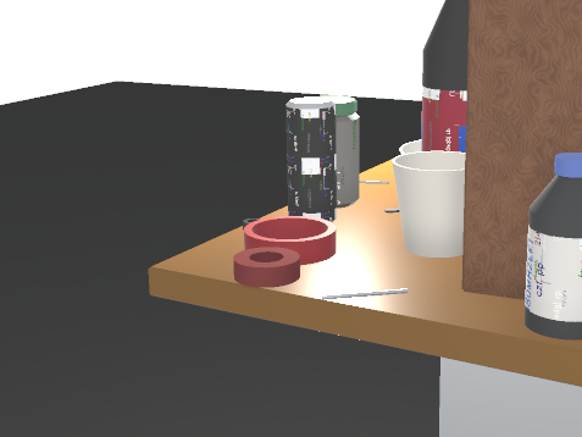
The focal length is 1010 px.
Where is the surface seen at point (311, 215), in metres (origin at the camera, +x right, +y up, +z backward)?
(0.022, 0.003, -1.083)

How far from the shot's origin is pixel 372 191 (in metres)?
1.236

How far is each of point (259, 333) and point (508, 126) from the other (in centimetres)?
177.7

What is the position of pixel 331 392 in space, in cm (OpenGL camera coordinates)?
(8.8, -38.2, -222.1)

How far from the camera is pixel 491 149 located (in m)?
0.845

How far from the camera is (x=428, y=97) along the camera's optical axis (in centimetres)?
103.1

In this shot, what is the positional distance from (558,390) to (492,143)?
0.855m

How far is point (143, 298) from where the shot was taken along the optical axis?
2817 millimetres

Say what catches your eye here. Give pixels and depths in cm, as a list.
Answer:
- can (311, 158): 106.6 cm
- bottle (570, 253): 76.2 cm

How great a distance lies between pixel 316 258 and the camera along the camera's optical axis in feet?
3.187

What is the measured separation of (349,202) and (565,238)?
425mm

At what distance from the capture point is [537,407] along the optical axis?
1.617 m

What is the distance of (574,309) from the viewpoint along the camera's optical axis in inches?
30.45

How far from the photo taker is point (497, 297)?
2.865 feet

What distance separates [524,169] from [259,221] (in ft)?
0.977
